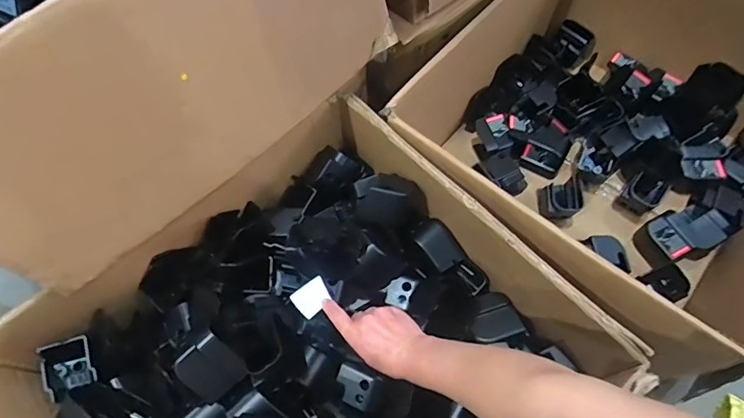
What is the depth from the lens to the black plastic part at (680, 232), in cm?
80.0
